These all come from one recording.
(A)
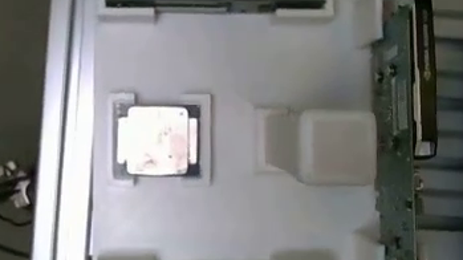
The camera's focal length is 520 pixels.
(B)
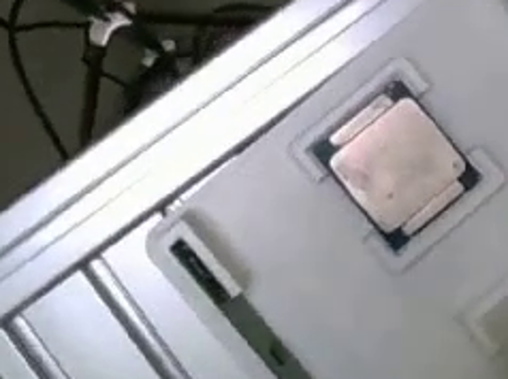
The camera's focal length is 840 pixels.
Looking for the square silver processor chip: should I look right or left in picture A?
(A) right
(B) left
B
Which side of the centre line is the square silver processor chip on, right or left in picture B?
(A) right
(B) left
A
